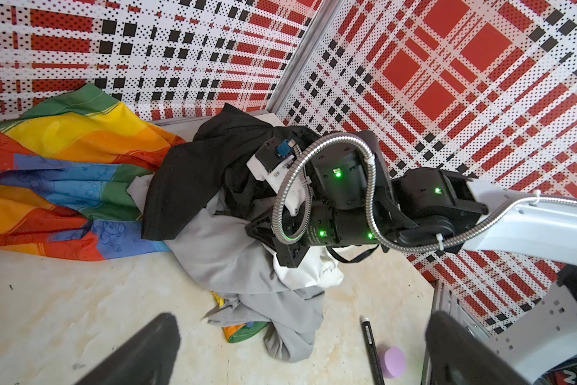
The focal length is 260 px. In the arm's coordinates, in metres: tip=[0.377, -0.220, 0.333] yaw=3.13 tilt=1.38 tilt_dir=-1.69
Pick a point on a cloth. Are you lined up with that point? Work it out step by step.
Cloth: pixel (28, 180)
Going straight down, the gripper lands: below the image
Gap right in the image: about -0.257 m
Gap up in the image: about 0.228 m
Image right, in the arm's axes = (cos(yaw), sin(yaw)) = (cos(3.13), sin(3.13)) = (-1.000, 0.012)
Image up, in the arm's axes = (-sin(yaw), cos(yaw)) = (-0.012, -1.000)
Move = gap right * image right + gap up * image up = -0.257 * (-1.000, 0.012) + 0.228 * (-0.012, -1.000) = (0.254, -0.231) m
Target = tip + move = (0.377, -0.220) + (0.254, -0.231) = (0.631, -0.451) m
Length of the move = sqrt(0.254^2 + (-0.231)^2) = 0.343 m
Lined up (within 0.02 m)? 0.343 >= 0.02, so no
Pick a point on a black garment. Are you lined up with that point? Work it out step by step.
Black garment: pixel (203, 165)
Going straight down, the gripper lands: below the image
Gap right in the image: about -0.064 m
Gap up in the image: about 0.297 m
Image right, in the arm's axes = (cos(yaw), sin(yaw)) = (cos(3.13), sin(3.13)) = (-1.000, 0.012)
Image up, in the arm's axes = (-sin(yaw), cos(yaw)) = (-0.012, -1.000)
Move = gap right * image right + gap up * image up = -0.064 * (-1.000, 0.012) + 0.297 * (-0.012, -1.000) = (0.060, -0.298) m
Target = tip + move = (0.377, -0.220) + (0.060, -0.298) = (0.437, -0.518) m
Length of the move = sqrt(0.060^2 + (-0.298)^2) = 0.304 m
Lined up (within 0.02 m)? 0.304 >= 0.02, so no
